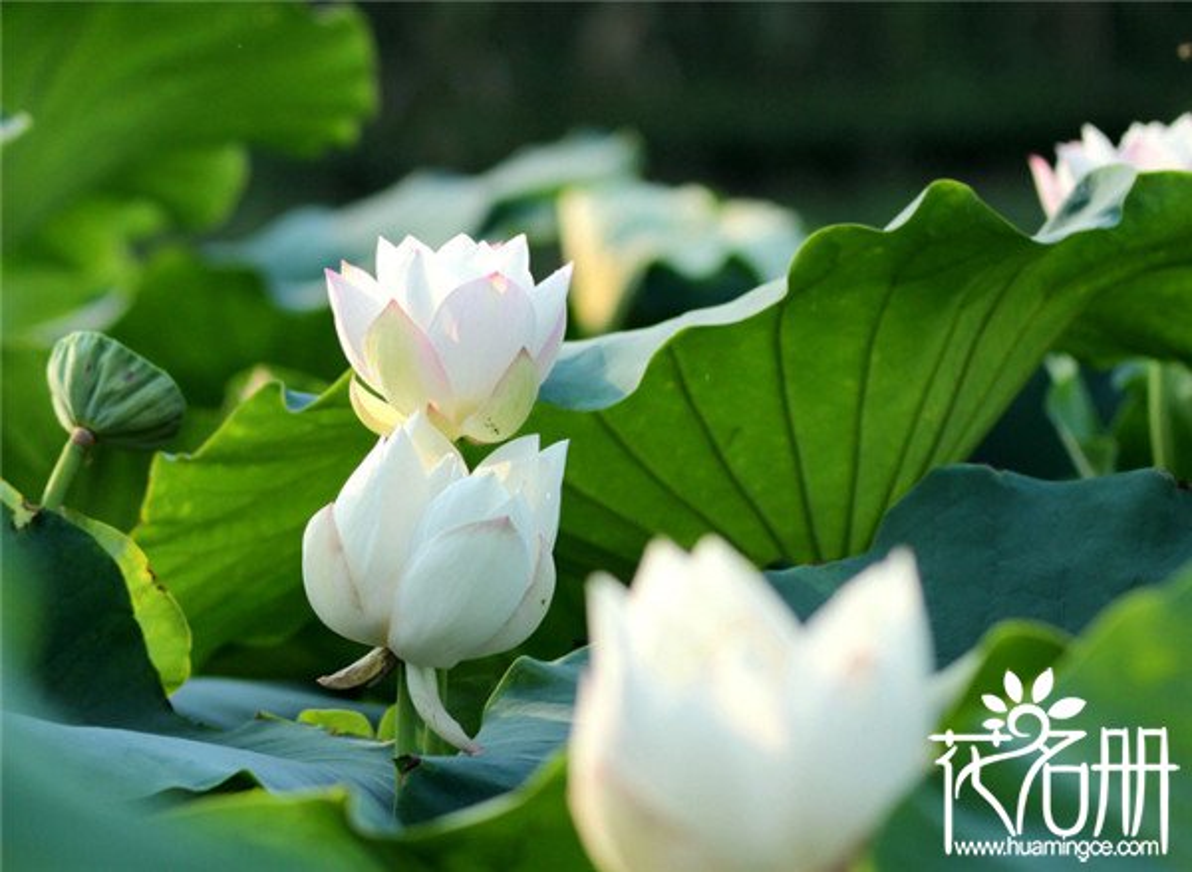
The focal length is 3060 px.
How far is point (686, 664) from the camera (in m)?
0.976
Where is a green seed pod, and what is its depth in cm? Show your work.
Position in the image: (112, 392)
Edge pixels: (50, 356), (177, 430)
Apparent span = sqrt((177 - 50)^2 + (430 - 356)^2) = 147 px
Physical span ≈ 6.9 cm
Distance from the camera = focal length * physical span / apparent span = 3060 * 6.9 / 147 = 143.6 cm
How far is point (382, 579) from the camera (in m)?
1.230
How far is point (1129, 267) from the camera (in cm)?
152.1
